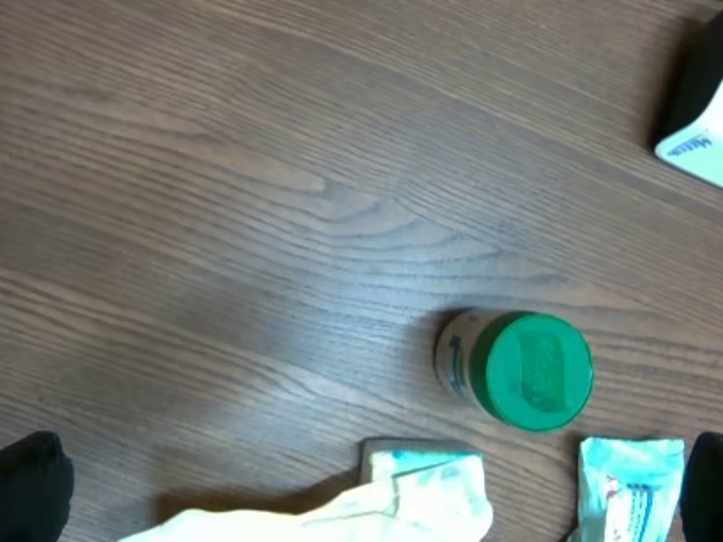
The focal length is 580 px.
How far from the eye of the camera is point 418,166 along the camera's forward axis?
395mm

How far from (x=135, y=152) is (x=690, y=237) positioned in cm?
40.3

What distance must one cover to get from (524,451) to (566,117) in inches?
9.51

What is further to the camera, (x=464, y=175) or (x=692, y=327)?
(x=692, y=327)

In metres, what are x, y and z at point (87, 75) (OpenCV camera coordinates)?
(-0.172, -0.123, 0.353)

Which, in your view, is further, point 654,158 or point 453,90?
point 654,158

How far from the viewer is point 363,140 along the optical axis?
38.8cm

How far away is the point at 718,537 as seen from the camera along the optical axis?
0.244ft

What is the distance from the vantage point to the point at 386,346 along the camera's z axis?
38.6 centimetres

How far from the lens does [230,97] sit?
371mm

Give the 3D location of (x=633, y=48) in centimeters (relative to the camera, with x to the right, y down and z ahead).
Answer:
(20.6, -16.9, 43.4)

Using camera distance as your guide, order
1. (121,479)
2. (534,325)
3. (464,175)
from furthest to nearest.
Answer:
1. (464,175)
2. (121,479)
3. (534,325)

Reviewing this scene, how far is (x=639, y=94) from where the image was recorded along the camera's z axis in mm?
433

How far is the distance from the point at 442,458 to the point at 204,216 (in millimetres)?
218

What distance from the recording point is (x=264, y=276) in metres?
0.371

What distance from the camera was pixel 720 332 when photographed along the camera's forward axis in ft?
1.442

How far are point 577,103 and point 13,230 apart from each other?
39.0 cm

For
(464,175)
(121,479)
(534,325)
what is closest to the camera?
(534,325)

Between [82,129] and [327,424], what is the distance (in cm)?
24.3

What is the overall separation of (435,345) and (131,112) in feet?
0.815

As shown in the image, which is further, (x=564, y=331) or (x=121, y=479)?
(x=121, y=479)

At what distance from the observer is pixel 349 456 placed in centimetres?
37.8

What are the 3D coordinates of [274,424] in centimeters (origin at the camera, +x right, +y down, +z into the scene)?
(-5.6, 9.9, 36.8)
